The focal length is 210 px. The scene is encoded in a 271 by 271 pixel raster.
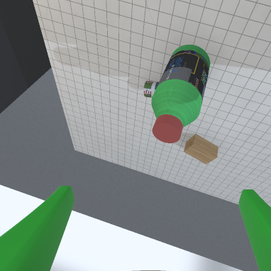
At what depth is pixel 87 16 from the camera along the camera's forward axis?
30.0 centimetres

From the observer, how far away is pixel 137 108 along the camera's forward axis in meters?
0.403

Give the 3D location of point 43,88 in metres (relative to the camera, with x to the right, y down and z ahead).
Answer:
(-0.766, -0.399, 1.870)

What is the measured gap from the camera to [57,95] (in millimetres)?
1873

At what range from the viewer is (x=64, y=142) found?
2475 millimetres

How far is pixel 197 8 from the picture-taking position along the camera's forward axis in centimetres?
24.0

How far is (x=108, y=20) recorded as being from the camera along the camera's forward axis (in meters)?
0.293

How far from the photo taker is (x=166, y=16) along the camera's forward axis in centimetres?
26.0

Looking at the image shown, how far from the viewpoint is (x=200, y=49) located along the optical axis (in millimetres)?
271

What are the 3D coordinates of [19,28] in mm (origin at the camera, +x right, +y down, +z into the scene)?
(-335, -313, 654)

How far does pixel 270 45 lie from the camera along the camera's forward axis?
23.9 centimetres
